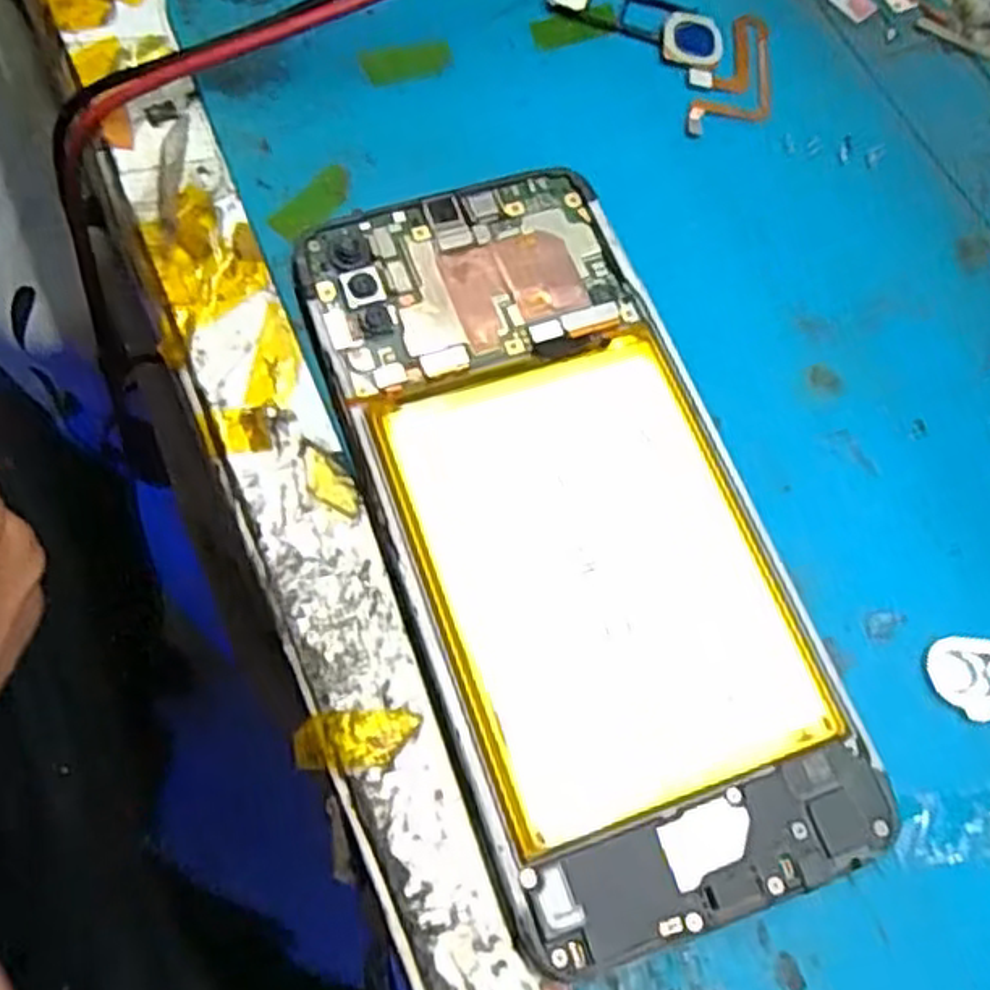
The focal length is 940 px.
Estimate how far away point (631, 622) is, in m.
0.184
